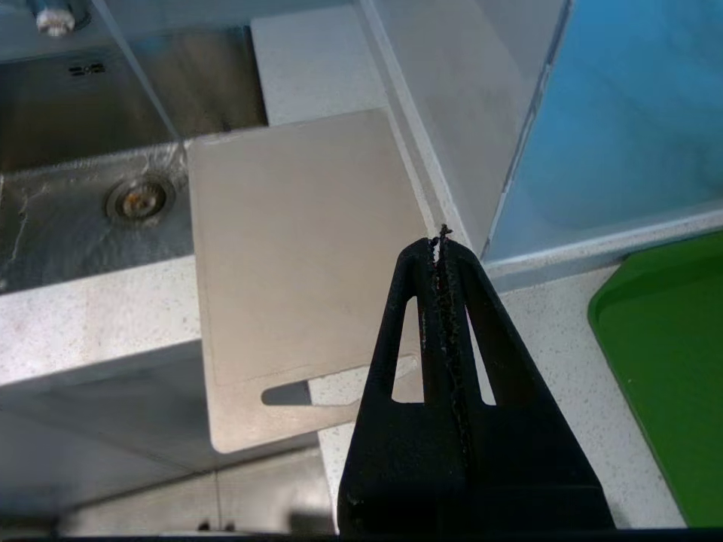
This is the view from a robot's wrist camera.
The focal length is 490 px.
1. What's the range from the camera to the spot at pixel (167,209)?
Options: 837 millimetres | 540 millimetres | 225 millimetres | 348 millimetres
837 millimetres
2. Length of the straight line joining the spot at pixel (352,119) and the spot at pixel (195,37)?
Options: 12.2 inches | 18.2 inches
12.2 inches
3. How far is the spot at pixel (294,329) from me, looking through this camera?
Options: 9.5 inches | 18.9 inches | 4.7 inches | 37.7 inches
18.9 inches
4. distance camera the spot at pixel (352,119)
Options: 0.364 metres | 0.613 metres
0.613 metres
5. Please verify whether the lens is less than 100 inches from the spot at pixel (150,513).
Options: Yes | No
Yes
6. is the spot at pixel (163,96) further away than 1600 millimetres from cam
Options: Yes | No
No
